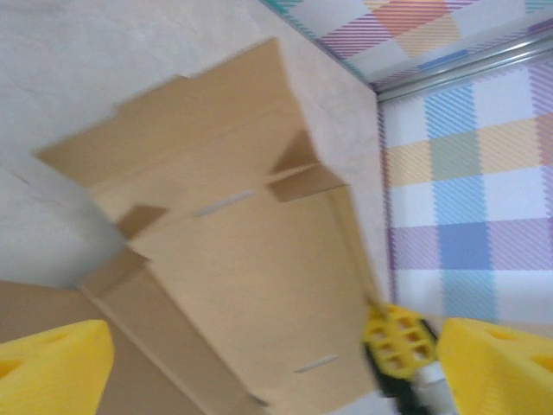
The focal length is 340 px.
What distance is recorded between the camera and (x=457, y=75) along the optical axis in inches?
25.30

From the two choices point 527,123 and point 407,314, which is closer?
point 407,314

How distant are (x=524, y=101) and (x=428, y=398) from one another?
2.097 feet

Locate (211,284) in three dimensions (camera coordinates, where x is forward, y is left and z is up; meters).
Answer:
(0.246, 0.044, -0.055)

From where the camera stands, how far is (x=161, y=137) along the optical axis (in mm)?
182

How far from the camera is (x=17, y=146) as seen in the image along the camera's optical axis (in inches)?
8.21

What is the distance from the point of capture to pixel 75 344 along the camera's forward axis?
7.7 centimetres

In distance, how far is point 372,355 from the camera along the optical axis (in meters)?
0.235

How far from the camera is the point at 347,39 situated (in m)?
0.556

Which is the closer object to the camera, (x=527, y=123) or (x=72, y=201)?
(x=72, y=201)

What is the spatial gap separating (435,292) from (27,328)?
66.9 cm

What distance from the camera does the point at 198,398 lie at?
0.279 metres

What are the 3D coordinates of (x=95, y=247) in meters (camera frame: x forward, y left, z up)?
(0.238, 0.124, -0.028)

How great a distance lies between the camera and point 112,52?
10.35 inches

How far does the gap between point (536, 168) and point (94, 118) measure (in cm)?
67.2

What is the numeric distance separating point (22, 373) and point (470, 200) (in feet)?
2.349

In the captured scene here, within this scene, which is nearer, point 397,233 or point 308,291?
point 308,291

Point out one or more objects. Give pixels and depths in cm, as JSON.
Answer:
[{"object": "paper box", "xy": [233, 259], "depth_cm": 23.8}]
